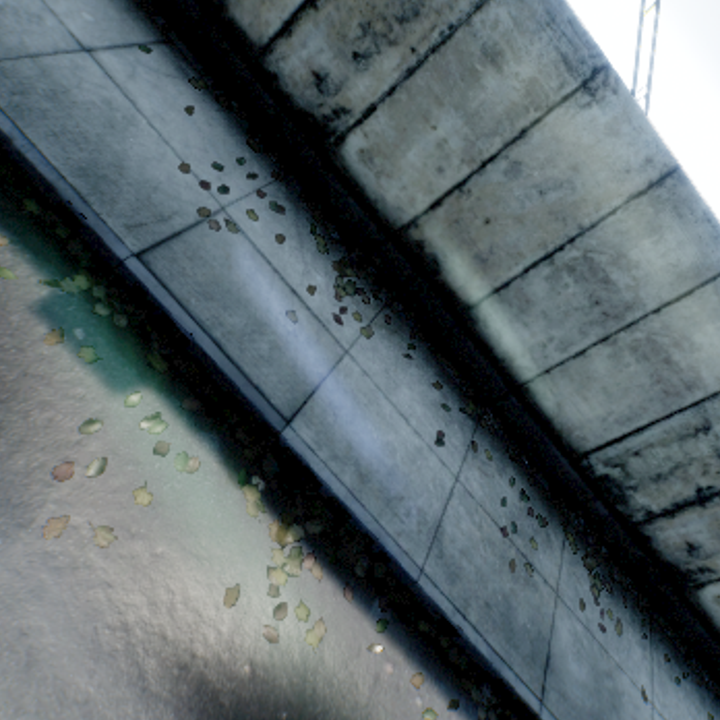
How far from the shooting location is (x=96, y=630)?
4195 mm

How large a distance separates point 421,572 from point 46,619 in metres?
3.15

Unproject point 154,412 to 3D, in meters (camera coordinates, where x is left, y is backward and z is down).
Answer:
(1.53, -5.20, 0.39)

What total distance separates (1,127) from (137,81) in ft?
5.86

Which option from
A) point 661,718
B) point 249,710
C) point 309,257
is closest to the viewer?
point 249,710

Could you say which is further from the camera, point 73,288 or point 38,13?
point 38,13

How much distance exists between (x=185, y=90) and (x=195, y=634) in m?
5.39

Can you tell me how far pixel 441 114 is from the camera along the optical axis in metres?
6.87

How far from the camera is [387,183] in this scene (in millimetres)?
7453

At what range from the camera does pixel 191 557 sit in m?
4.84

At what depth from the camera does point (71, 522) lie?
4398 millimetres

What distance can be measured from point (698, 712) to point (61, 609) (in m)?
8.16

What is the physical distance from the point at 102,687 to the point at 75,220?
3378 millimetres

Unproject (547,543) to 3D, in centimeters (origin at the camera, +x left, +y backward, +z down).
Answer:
(-227, -784, 219)

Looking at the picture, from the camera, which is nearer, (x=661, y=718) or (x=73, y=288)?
(x=73, y=288)

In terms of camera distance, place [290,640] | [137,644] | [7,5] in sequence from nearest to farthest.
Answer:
[137,644] < [290,640] < [7,5]

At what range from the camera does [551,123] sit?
21.3ft

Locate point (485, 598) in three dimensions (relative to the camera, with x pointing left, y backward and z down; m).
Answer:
(-1.26, -6.54, 2.35)

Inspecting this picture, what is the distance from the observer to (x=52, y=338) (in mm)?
4922

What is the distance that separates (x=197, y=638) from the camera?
459 cm

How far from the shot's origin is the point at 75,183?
5.49m

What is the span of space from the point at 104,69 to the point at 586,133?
4695 mm

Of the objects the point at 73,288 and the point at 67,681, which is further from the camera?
the point at 73,288
